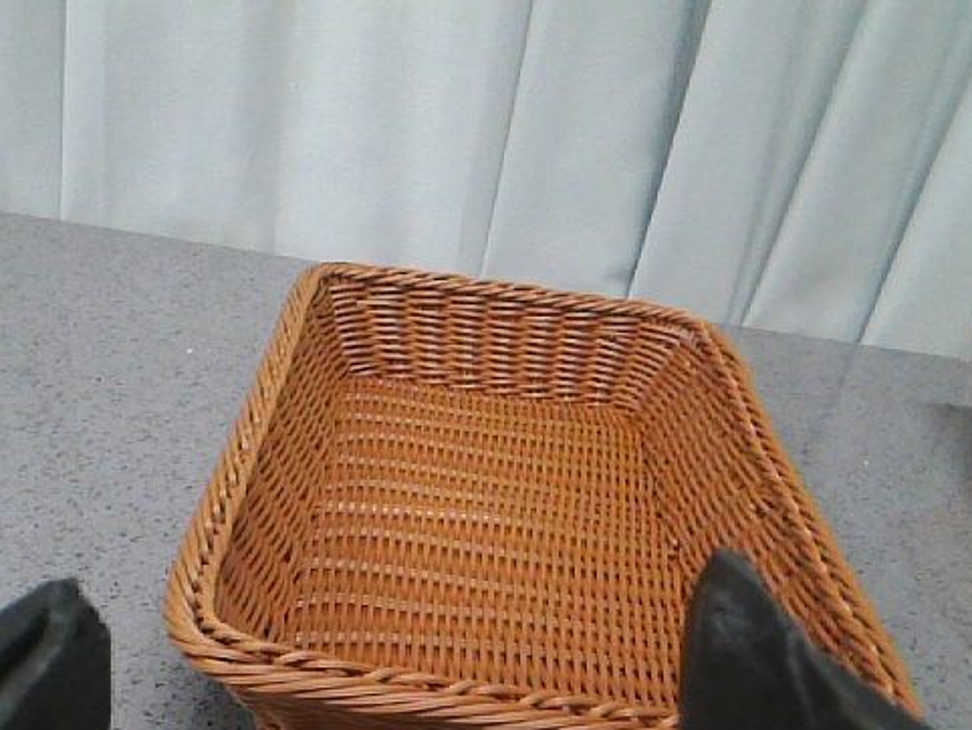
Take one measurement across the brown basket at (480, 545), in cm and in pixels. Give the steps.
Actual span ≈ 24.4 cm
Edge pixels: (202, 497), (848, 567)
Apparent span = √((848 - 202)² + (567 - 497)²) = 650 px
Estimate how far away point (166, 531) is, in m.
0.439
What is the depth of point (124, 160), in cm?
72.1
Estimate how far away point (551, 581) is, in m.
0.432
